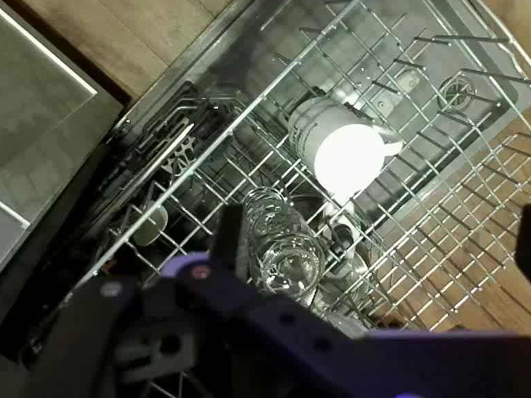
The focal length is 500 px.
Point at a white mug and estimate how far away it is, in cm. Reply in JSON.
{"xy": [338, 143], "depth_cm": 51.7}
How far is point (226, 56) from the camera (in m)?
0.966
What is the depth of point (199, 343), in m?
0.116
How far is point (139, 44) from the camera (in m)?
1.105
